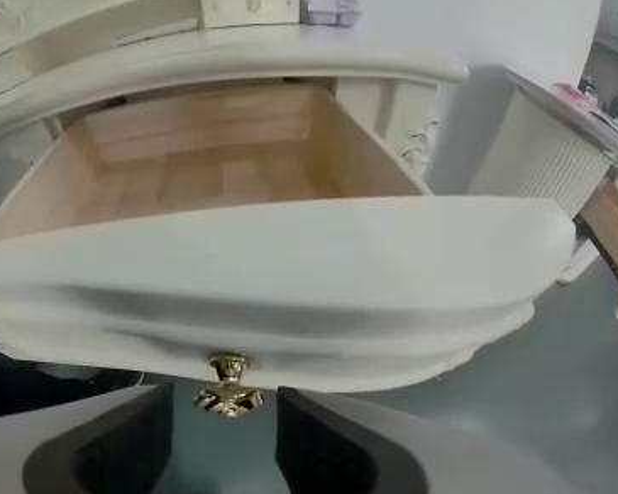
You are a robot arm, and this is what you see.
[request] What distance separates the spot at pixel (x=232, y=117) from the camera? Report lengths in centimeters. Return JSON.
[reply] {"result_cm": 27.7}
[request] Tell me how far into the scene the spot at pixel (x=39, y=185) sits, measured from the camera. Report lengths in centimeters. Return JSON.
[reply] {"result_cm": 14.5}
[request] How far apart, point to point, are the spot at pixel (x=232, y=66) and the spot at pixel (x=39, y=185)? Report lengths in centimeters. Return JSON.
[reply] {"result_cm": 21.1}
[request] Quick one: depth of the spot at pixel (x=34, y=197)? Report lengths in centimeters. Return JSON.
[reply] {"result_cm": 13.6}
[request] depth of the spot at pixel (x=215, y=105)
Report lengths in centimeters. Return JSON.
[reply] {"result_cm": 26.2}
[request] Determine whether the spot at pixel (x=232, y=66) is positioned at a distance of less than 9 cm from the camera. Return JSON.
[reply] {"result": false}
